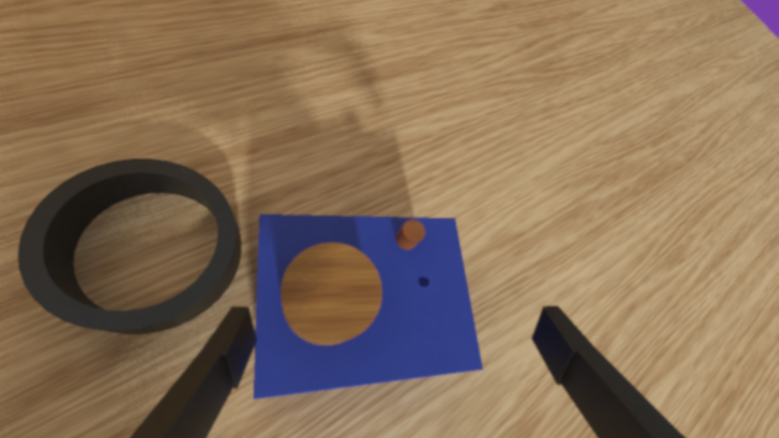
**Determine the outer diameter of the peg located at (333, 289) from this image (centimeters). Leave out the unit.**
4.1

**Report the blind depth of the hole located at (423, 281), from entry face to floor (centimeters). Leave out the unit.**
0.4

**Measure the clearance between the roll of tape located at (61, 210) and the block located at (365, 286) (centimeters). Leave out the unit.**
1.5

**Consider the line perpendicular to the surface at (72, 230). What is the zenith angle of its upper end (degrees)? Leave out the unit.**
90

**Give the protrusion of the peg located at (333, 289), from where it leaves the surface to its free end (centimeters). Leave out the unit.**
2.2

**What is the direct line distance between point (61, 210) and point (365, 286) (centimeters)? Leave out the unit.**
16.2

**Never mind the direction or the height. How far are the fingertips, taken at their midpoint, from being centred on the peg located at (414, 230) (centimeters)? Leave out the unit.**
5.2

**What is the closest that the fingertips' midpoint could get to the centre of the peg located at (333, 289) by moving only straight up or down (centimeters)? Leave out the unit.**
2.6

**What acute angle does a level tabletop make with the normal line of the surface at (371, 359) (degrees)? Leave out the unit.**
90

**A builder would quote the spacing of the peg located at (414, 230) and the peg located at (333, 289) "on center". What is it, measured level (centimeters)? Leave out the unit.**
5.3

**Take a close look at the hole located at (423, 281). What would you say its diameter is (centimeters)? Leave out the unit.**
0.6

